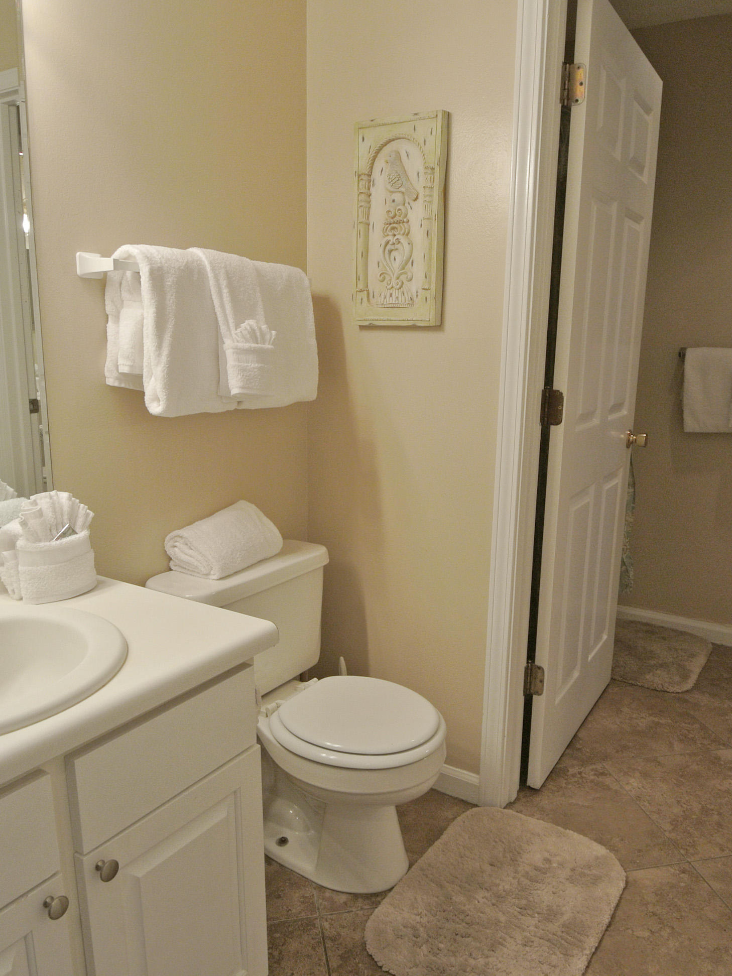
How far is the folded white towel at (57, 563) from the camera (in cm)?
127.5
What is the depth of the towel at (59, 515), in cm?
127.8
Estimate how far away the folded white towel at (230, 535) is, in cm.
180.2
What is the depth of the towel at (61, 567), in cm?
127.5
